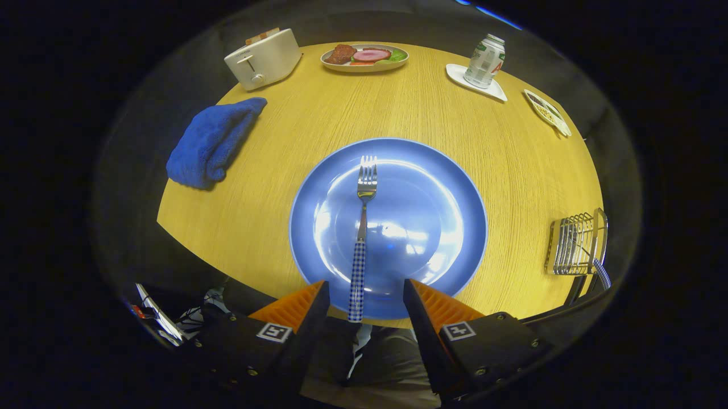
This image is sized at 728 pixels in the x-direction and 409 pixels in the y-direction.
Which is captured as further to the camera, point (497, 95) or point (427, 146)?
point (497, 95)

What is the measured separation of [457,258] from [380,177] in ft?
0.429

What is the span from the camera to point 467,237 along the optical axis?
0.179 m

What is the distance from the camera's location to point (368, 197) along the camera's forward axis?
19.6 centimetres

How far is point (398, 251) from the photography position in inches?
7.31

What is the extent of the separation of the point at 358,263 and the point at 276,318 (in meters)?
0.098

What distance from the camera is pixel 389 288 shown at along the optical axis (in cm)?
17.6

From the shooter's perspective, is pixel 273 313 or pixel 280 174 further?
pixel 280 174

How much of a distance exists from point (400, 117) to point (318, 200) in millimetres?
180

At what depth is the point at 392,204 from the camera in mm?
197

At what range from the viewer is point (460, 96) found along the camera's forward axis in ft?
0.814

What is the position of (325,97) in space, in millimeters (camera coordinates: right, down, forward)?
(-72, -224, 255)

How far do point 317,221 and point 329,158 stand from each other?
0.253 feet

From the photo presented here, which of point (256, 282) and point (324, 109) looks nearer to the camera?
point (256, 282)

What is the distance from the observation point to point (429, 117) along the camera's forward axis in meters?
0.234

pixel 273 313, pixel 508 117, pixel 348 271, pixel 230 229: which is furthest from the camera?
pixel 508 117

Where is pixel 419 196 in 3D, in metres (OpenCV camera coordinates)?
(0.056, -0.019, 0.198)

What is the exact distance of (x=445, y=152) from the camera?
218 millimetres

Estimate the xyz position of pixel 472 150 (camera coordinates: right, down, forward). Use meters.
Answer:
(0.146, -0.098, 0.217)

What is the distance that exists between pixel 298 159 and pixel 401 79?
0.869ft

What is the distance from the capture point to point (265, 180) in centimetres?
22.0

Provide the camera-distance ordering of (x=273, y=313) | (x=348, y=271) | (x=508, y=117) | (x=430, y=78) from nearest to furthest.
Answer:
(x=273, y=313) < (x=348, y=271) < (x=508, y=117) < (x=430, y=78)

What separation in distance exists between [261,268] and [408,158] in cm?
23.3
